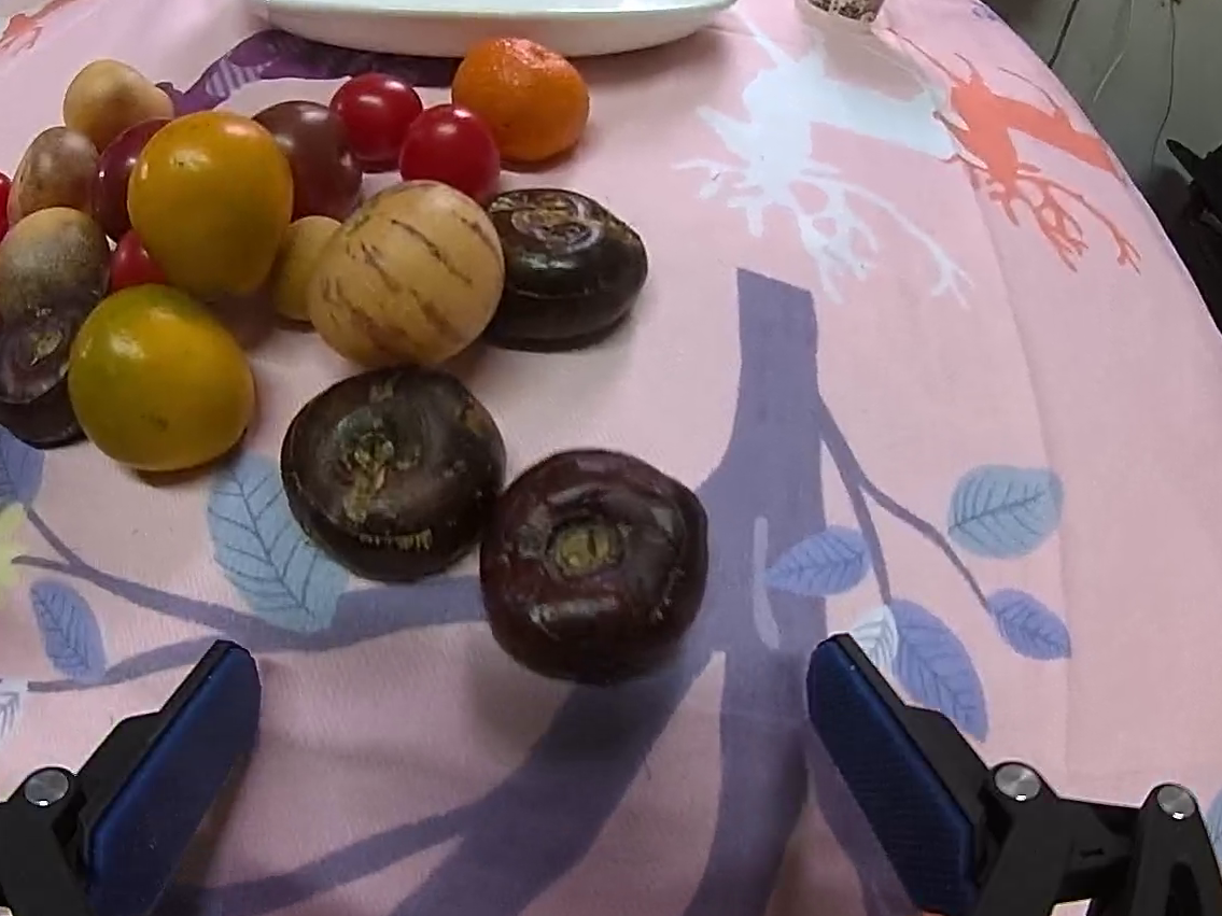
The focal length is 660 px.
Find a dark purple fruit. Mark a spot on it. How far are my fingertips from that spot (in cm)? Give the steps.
Where the fingertips would meet: pixel (540, 638), depth ~ 12.9 cm
Dark purple fruit: pixel (594, 557), depth ~ 11.0 cm
Forward = object depth - fingertip depth = 11.0 - 12.9 = -1.9 cm
Right of the fingertips ~ 0.9 cm
Down from the fingertips ~ -1.9 cm
Straight-line distance = sqrt(forward**2 + right**2 + down**2) = sqrt((-1.9)**2 + 0.9**2 + (-1.9)**2) = 2.8 cm
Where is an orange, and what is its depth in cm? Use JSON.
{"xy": [529, 95], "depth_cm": 17.9}
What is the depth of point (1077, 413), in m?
0.16
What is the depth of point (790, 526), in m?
0.14
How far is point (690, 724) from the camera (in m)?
0.11
